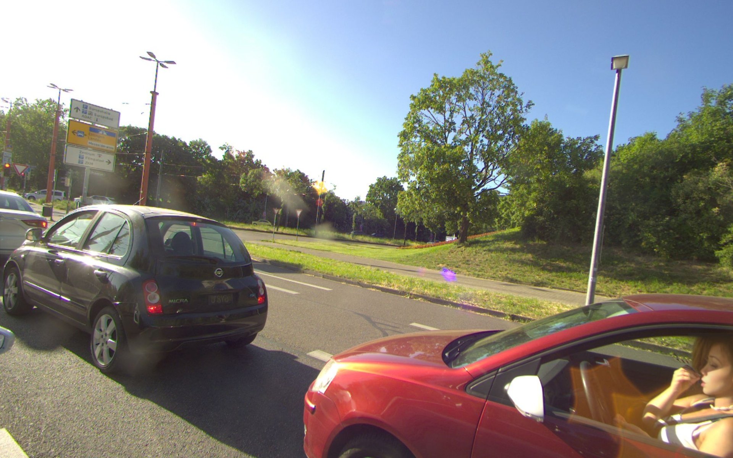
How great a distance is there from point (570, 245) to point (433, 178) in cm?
800

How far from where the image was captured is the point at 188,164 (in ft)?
211

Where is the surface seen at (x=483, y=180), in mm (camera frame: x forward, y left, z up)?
(24040, -7379, 3628)

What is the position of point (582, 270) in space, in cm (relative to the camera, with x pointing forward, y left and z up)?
(1697, -963, -136)

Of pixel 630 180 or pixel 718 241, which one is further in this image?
pixel 630 180

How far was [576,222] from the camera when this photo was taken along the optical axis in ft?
63.6

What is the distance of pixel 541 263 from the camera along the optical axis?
1847 cm

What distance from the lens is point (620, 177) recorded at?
61.8 ft

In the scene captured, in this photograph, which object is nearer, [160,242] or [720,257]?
[160,242]

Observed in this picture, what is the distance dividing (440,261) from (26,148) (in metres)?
78.8

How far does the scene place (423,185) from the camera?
20.5m

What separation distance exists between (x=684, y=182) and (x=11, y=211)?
23047 millimetres

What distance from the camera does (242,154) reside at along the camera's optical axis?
258 ft

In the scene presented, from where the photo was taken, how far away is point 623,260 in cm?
1720

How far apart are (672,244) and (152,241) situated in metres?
20.1

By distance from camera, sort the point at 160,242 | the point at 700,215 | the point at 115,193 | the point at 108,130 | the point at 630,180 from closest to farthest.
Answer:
the point at 160,242, the point at 700,215, the point at 630,180, the point at 108,130, the point at 115,193

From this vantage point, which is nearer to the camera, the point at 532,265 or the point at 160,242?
the point at 160,242

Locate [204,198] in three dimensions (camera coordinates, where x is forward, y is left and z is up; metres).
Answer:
(72.14, 31.38, 7.55)

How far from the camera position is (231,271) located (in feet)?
13.1

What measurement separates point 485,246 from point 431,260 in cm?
339

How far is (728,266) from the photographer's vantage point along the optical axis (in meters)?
15.1

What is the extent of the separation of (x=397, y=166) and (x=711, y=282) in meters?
15.0

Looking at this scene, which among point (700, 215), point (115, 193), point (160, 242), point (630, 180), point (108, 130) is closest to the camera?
point (160, 242)
